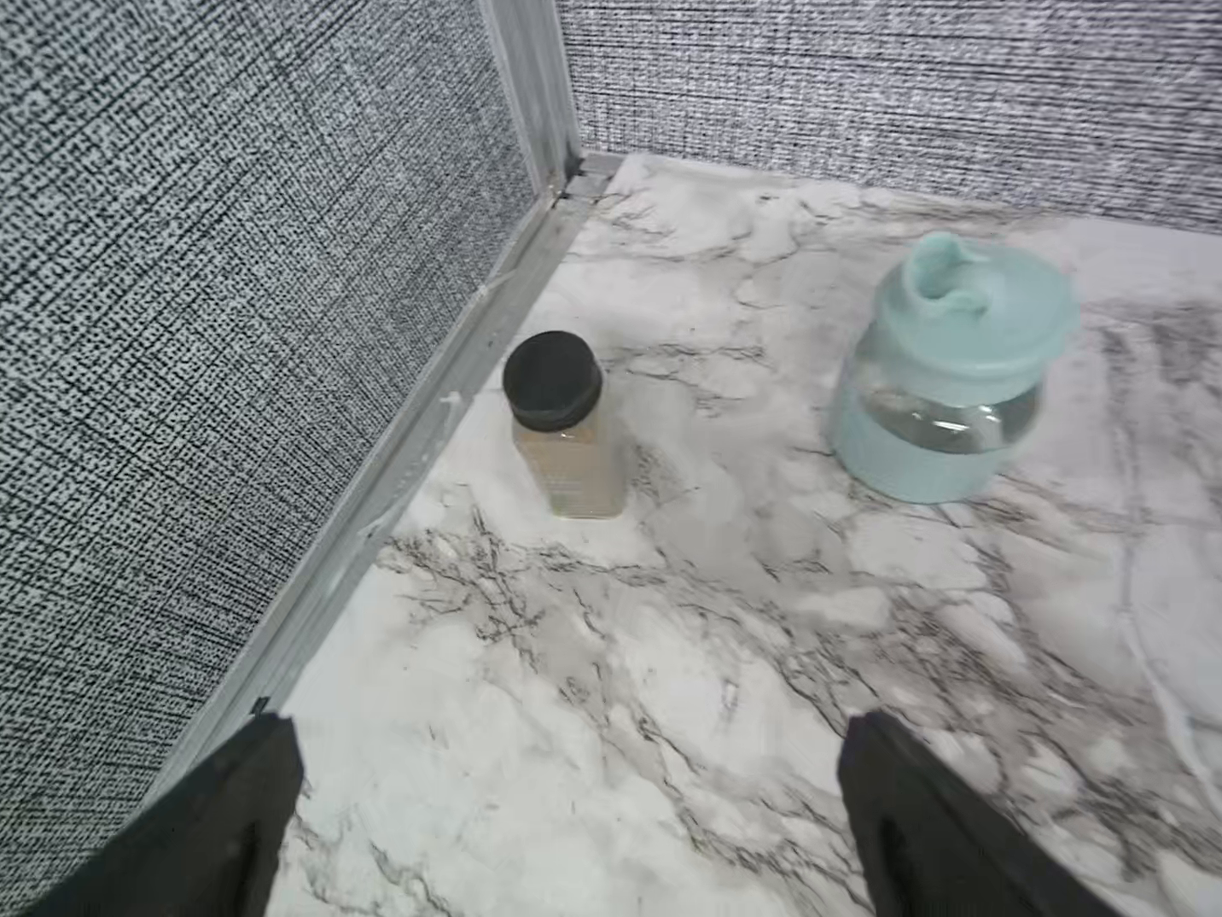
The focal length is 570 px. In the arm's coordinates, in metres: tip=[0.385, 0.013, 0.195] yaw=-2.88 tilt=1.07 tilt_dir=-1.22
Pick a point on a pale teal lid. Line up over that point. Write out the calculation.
Pale teal lid: at (976, 306)
Where the gripper would land: (634, 793)
Error right in the image ≈ 0.147 m
Error up in the image ≈ 0.141 m
Image right, in the arm's axes = (cos(yaw), sin(yaw)) = (cos(-2.88), sin(-2.88)) = (-0.966, -0.259)
Image up, in the arm's axes = (-sin(yaw), cos(yaw)) = (0.259, -0.966)
Move = error right × image right + error up × image up = 0.147 × (-0.966, -0.259) + 0.141 × (0.259, -0.966) = (-0.105, -0.174) m
Target = tip + move = (0.385, 0.013) + (-0.105, -0.174) = (0.280, -0.161) m
Distance to move = √((-0.105)² + (-0.174)²) = 0.203 m
Lined up before the move (within 0.02 m)? 0.203 ≥ 0.02, so no
